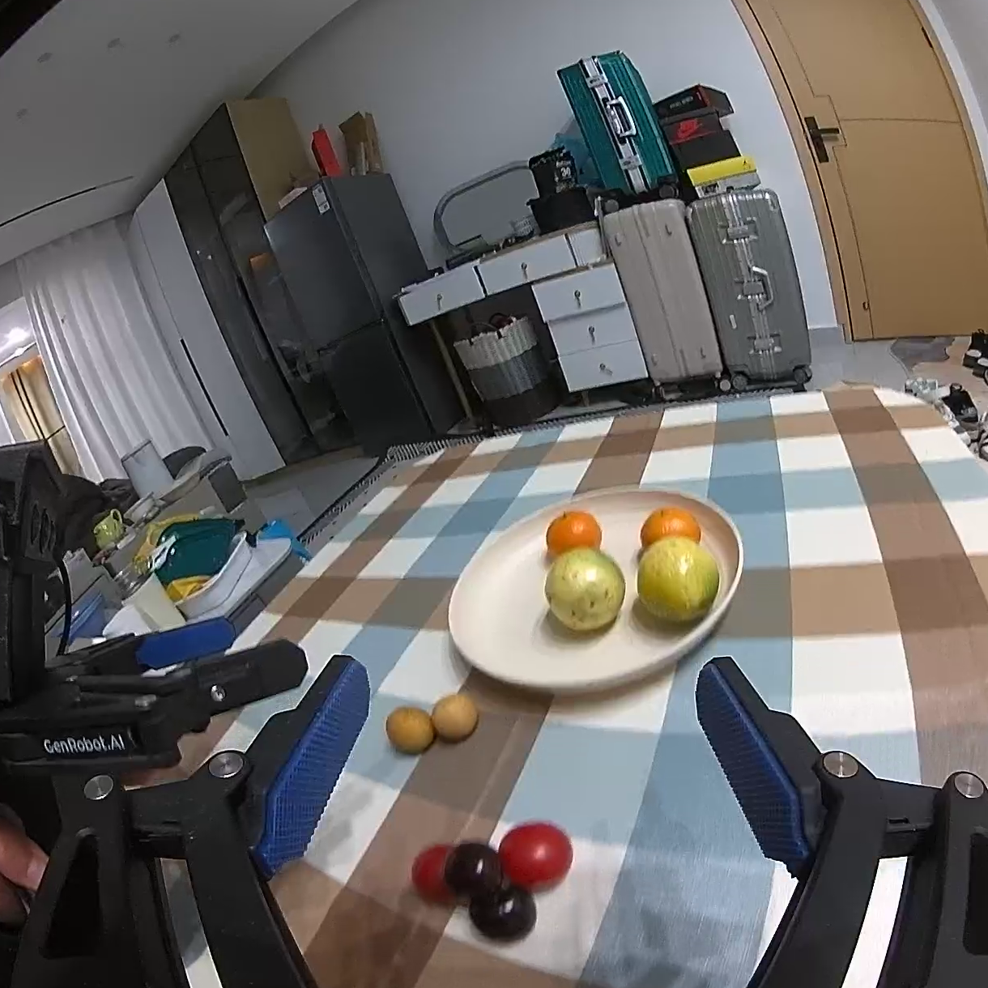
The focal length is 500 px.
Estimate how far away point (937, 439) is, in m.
0.389
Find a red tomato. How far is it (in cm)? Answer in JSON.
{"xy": [534, 853], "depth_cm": 19.2}
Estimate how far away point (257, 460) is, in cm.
390.4
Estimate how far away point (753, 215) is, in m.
1.588
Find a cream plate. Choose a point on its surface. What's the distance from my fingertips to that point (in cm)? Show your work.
Where the fingertips would meet: pixel (536, 671), depth ≈ 12.9 cm
Cream plate: pixel (507, 634), depth ≈ 37.3 cm
Forward = object depth - fingertip depth = 37.3 - 12.9 = 24.4 cm
Right of the fingertips ≈ -2.0 cm
Down from the fingertips ≈ 3.9 cm
Total distance = √(forward² + right² + down²) = √(24.4² + (-2.0)² + 3.9²) = 24.8 cm
